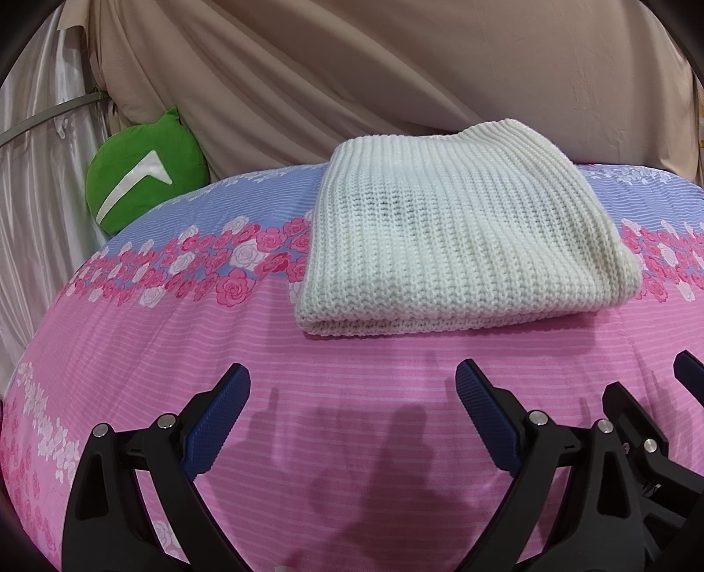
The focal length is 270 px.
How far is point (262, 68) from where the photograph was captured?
0.350 m

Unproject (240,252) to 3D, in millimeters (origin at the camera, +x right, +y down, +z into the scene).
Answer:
(-102, -34, 237)

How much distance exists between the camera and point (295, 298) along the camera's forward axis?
0.620 ft

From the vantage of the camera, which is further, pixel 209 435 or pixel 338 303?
pixel 338 303

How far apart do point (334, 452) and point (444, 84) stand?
47.7 cm

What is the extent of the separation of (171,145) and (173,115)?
7.5 centimetres

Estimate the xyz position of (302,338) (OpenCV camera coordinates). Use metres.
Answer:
(-0.030, 0.030, 0.163)

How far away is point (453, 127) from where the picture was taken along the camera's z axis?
370 mm

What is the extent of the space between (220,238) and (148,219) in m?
0.275

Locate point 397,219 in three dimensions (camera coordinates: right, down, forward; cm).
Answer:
(2.9, -4.2, 15.9)

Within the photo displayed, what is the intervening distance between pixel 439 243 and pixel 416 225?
0.061ft

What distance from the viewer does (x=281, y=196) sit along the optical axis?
11.74 inches

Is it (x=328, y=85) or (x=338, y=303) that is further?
(x=328, y=85)

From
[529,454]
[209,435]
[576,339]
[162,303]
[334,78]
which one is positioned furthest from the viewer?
[334,78]

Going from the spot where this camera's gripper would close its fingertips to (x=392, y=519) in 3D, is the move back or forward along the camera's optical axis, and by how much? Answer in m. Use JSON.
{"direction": "back", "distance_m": 0.047}

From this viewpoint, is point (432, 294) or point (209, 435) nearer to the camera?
point (209, 435)

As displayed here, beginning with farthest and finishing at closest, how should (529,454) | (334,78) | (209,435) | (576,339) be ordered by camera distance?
(334,78)
(576,339)
(209,435)
(529,454)

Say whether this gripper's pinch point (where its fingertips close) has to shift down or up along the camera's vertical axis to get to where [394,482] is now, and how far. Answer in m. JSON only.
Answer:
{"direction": "down", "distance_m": 0.051}

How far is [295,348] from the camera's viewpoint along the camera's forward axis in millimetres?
158

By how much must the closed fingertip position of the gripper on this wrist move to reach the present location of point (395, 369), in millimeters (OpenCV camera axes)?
(24, 8, 7)

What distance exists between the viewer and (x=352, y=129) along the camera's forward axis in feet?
1.364

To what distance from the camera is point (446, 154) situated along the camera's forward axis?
195 mm

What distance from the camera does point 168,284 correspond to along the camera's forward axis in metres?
0.236

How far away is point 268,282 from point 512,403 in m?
0.181

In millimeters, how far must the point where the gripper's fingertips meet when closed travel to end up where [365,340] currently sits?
25

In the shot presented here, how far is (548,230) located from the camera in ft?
0.435

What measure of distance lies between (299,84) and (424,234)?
41.4cm
